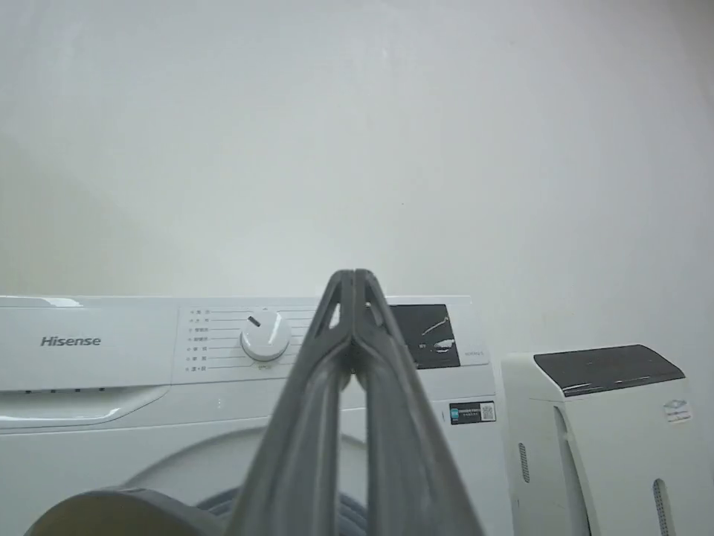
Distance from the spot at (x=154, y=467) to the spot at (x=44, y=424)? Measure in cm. about 11.7 cm
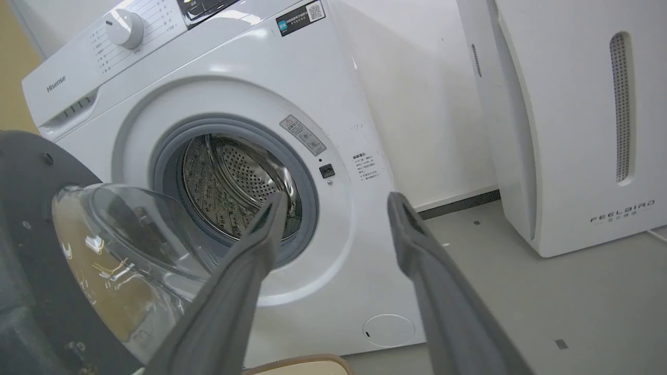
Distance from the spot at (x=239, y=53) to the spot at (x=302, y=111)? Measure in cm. about 12.4 cm
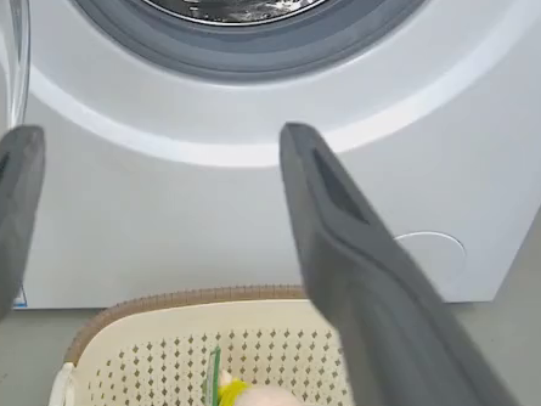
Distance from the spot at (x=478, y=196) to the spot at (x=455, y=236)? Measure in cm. about 5.5 cm
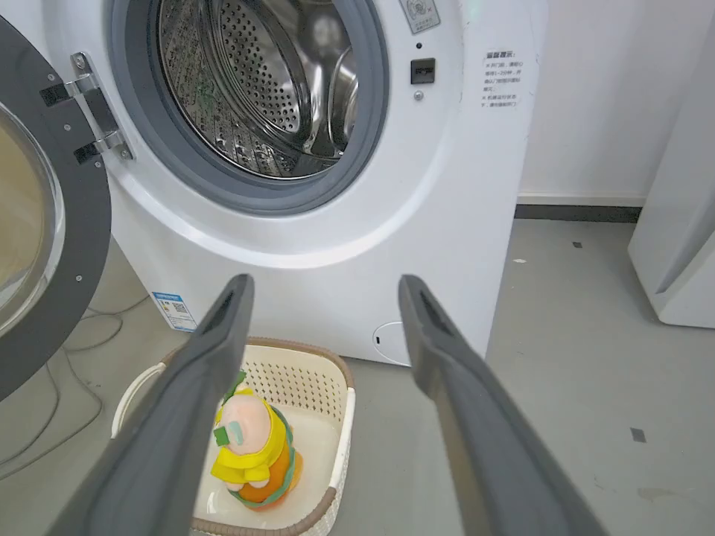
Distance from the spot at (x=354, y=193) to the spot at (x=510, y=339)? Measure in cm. about 43.4 cm
